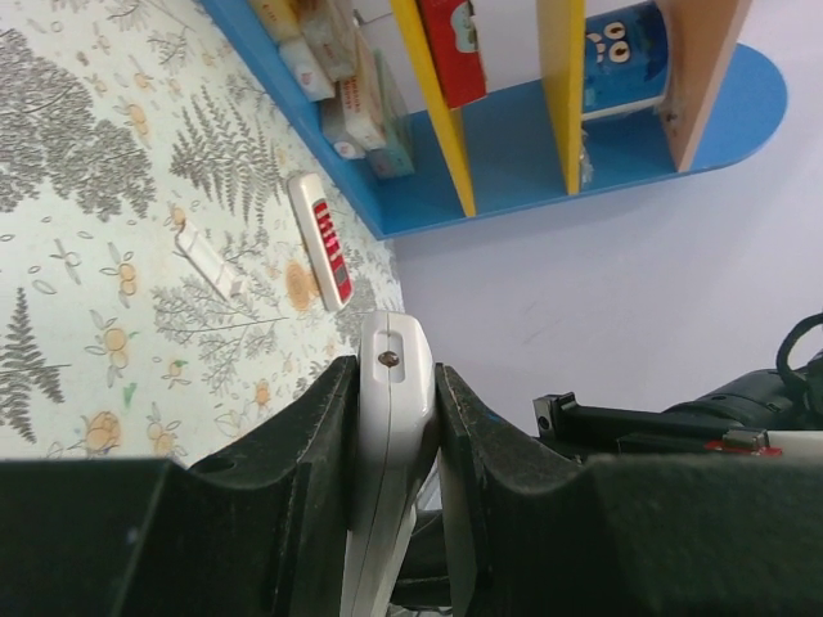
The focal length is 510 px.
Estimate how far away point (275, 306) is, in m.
0.401
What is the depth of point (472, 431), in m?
0.091
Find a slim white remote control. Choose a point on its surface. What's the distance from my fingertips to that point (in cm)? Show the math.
Where the fingertips would meet: at (396, 374), depth ≈ 14.9 cm
Slim white remote control: at (306, 193), depth ≈ 45.9 cm
Forward = object depth - fingertip depth = 45.9 - 14.9 = 31.0 cm
Right of the fingertips ≈ -8.5 cm
Down from the fingertips ≈ -12.7 cm
Distance = √(forward² + right² + down²) = √(31.0² + (-8.5)² + (-12.7)²) = 34.6 cm
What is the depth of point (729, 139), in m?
0.607
